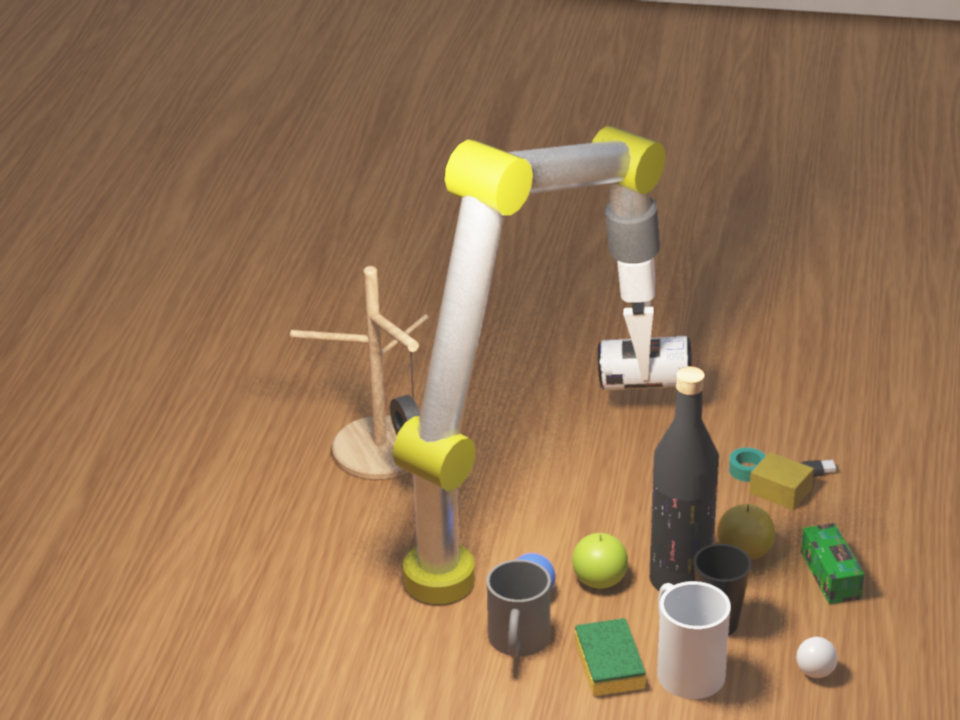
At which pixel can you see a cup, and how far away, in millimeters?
[725, 575], 2345 millimeters

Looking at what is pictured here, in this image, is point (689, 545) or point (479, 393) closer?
point (689, 545)

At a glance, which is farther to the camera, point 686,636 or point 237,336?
point 237,336

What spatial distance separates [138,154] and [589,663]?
1.447 meters

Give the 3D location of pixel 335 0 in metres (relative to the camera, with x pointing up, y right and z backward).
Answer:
(0.688, -0.277, -3.820)

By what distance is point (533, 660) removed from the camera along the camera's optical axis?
2309 mm

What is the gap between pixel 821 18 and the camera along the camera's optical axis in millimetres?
3711

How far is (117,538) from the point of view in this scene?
2.506m

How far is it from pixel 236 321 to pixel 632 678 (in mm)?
938

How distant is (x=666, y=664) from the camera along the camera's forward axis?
2.244m

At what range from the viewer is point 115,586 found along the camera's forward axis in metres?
2.430

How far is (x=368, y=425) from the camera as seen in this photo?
8.753 ft

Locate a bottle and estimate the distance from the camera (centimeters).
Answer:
(683, 488), 229.8 centimeters

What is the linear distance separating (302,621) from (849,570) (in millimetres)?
652

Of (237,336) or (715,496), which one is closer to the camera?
(715,496)

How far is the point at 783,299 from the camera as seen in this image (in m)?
2.927

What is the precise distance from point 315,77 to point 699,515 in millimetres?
1509

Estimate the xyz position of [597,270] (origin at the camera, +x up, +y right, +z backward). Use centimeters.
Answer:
(13.5, 17.7, -300.3)

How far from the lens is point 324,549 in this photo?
248.0cm
